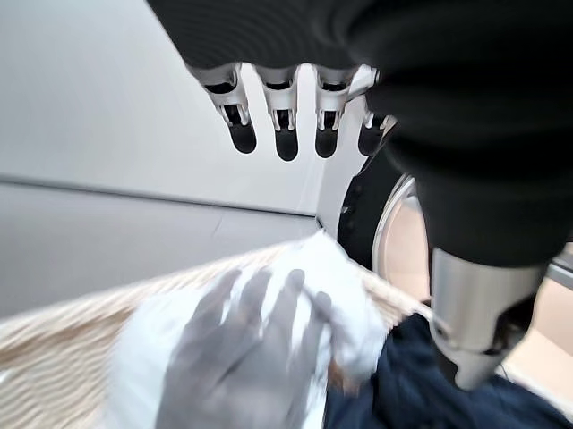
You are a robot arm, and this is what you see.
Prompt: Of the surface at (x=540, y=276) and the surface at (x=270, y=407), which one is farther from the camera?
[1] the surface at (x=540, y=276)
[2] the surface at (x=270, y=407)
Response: [2] the surface at (x=270, y=407)

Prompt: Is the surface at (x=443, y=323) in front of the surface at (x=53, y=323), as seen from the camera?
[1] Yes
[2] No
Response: [1] Yes

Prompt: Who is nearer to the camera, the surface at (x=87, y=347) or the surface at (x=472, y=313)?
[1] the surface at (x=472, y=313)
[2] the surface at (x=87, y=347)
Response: [1] the surface at (x=472, y=313)

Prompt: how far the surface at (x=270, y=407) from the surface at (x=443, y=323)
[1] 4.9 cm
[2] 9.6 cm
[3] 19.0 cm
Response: [2] 9.6 cm

